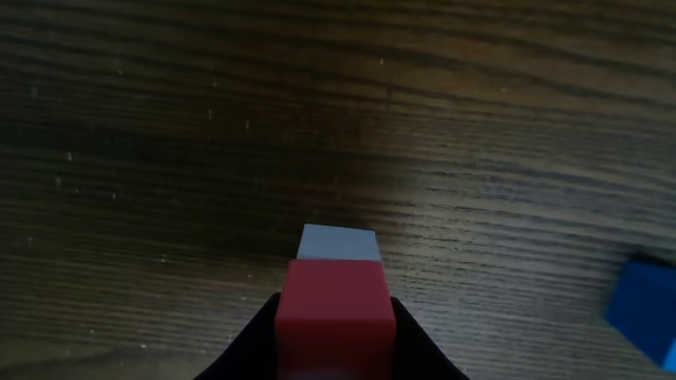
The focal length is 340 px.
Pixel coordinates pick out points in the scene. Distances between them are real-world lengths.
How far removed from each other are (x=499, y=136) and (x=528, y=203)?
27mm

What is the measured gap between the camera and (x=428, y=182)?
12.1 centimetres

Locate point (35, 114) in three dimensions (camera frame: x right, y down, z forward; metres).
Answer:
(-0.102, -0.026, 0.117)

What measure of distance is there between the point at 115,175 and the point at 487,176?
0.133 m

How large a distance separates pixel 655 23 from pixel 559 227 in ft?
0.232

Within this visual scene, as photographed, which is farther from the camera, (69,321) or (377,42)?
(69,321)

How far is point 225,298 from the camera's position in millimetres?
134

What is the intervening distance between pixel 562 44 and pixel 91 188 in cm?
16.9

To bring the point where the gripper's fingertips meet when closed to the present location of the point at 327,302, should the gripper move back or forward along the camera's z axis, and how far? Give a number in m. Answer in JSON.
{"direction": "back", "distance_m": 0.018}

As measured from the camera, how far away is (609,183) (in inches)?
4.74

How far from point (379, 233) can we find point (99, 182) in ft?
0.339

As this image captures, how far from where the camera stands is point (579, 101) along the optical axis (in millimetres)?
114

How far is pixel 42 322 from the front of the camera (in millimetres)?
138

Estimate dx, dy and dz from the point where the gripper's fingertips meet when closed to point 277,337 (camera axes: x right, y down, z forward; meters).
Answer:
(-0.012, -0.004, -0.022)

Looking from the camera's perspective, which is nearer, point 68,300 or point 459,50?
point 459,50

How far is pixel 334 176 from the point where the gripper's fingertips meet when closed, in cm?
4.8

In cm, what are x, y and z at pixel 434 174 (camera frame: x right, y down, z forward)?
(3.7, -0.6, 12.1)

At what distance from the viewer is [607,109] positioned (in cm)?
11.4

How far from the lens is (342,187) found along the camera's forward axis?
0.401ft

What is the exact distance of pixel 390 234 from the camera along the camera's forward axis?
127 mm

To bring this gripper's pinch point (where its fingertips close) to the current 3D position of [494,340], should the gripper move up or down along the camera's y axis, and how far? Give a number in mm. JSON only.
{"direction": "down", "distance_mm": 25}

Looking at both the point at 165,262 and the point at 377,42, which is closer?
the point at 377,42

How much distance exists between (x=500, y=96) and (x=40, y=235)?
0.174 meters

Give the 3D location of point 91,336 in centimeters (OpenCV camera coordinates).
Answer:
(-9.9, 6.0, 14.0)

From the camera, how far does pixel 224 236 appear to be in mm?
128
